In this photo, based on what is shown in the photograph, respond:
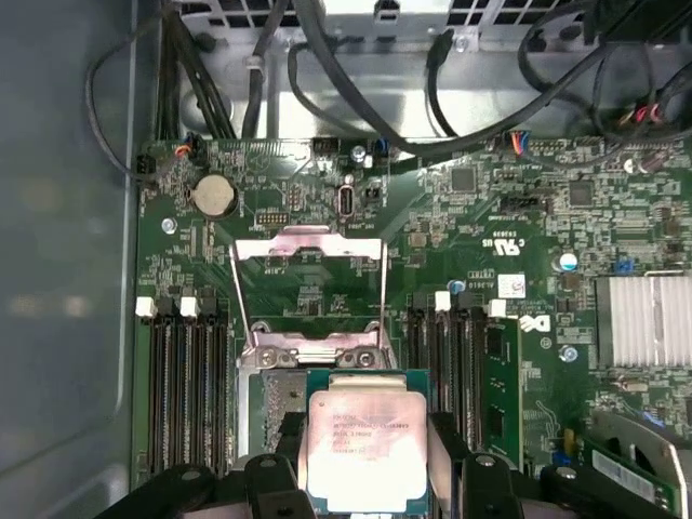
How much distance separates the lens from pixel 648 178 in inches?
8.29

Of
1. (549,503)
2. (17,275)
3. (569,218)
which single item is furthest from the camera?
(569,218)

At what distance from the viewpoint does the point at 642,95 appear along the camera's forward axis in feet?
0.728

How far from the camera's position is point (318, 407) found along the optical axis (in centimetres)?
15.6

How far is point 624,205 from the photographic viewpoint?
21.0cm

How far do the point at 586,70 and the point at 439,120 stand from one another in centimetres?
7.8

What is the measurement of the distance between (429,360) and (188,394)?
4.59 inches

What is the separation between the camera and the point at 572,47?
233 millimetres

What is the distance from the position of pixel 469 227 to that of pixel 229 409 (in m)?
0.146

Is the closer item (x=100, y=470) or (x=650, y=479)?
(x=650, y=479)

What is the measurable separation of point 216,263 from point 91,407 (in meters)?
0.082

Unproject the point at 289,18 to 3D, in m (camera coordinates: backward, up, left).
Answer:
(-0.218, 0.126, 0.028)

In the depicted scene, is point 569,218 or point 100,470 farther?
point 569,218

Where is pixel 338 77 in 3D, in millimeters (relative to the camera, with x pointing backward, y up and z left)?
(-160, 70, 2)

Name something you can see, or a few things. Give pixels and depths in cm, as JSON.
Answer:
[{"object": "cpu cover", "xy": [310, 245], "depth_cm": 21.0}]

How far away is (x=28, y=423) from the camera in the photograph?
0.144 m

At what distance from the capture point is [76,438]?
169 millimetres

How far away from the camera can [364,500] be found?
6.07 inches
